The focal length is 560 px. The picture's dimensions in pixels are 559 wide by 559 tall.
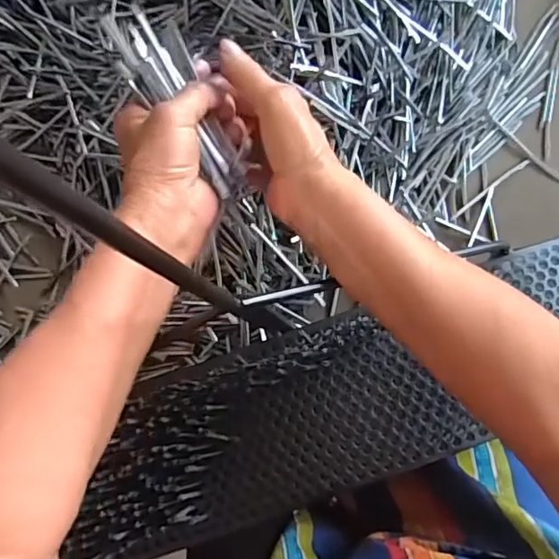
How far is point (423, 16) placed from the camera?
0.576m

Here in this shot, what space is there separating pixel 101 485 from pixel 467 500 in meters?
0.319

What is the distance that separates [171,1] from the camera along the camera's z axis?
0.588 meters

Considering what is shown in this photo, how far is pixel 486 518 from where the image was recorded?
0.483 metres

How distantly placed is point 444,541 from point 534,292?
0.806ft

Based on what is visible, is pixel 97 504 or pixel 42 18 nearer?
pixel 97 504

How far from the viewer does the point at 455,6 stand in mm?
567

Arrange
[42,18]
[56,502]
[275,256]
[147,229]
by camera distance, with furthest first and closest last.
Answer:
[42,18]
[275,256]
[147,229]
[56,502]

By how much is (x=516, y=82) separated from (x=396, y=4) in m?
0.150

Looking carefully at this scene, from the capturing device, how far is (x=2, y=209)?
0.641 m

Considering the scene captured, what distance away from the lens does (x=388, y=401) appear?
45.7 cm

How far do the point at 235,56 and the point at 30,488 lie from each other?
0.282 meters

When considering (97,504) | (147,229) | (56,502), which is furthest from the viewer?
(97,504)

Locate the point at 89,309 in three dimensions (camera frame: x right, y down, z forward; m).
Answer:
(-0.107, 0.017, 0.331)

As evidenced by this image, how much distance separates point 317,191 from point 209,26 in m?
0.301

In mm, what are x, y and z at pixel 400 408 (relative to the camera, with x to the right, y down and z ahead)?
(103, 108, 454)

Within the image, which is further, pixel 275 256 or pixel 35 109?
pixel 35 109

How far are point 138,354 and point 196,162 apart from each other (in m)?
0.130

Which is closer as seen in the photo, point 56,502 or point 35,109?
point 56,502

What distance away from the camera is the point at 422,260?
331mm

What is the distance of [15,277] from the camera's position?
62.4 centimetres

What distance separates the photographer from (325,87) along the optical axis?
539 mm

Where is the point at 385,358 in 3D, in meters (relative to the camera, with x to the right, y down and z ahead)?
(0.092, 0.068, 0.465)
